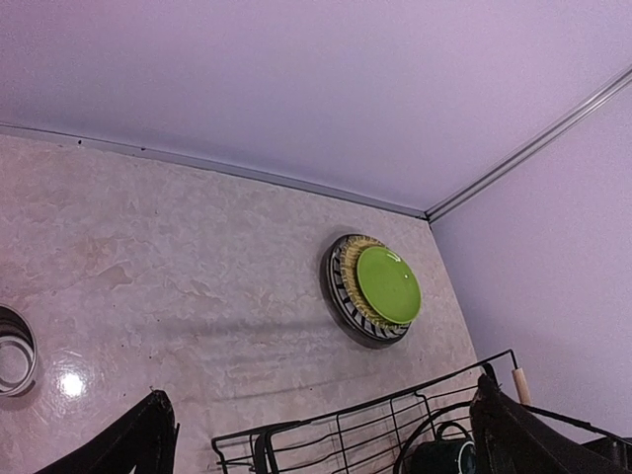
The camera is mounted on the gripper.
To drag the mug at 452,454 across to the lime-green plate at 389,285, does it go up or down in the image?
up

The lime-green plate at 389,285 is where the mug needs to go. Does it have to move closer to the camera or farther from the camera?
farther

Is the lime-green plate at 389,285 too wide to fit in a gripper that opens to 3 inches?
yep

